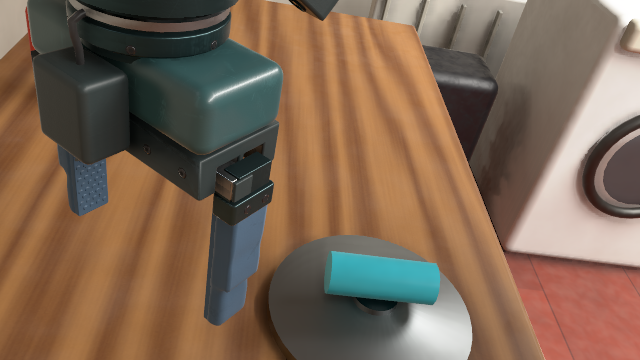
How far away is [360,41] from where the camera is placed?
99.8cm

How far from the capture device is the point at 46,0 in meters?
0.239

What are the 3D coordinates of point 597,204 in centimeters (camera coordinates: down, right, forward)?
(7.6, 85.7, 176.2)

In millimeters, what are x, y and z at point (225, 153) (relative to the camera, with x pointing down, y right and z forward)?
(-10, -37, 224)

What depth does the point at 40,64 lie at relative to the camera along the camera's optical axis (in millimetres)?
214

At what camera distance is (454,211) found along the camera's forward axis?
2.127 feet

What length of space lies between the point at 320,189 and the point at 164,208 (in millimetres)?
171

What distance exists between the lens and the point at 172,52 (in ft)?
0.697

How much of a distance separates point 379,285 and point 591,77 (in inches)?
52.76

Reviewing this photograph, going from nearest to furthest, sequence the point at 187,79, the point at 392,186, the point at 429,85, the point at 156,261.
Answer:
the point at 187,79 < the point at 156,261 < the point at 392,186 < the point at 429,85

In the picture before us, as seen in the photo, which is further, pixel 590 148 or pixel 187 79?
pixel 590 148

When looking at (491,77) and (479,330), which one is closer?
(479,330)

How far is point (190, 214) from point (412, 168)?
283mm

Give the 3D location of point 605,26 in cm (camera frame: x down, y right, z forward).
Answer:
(-40.5, 75.3, 150.4)

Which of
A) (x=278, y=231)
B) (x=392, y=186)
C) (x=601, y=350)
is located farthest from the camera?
(x=601, y=350)

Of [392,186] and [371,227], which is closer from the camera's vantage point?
[371,227]

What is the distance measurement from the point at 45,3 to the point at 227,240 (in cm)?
12.5

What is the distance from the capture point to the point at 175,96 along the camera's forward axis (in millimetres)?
206

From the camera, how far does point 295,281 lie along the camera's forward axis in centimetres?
50.2

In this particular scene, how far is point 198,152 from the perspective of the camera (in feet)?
0.701

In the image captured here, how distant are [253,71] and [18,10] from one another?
6.588 feet

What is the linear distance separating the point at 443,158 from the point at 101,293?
44.8 centimetres

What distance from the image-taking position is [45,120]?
0.228 meters
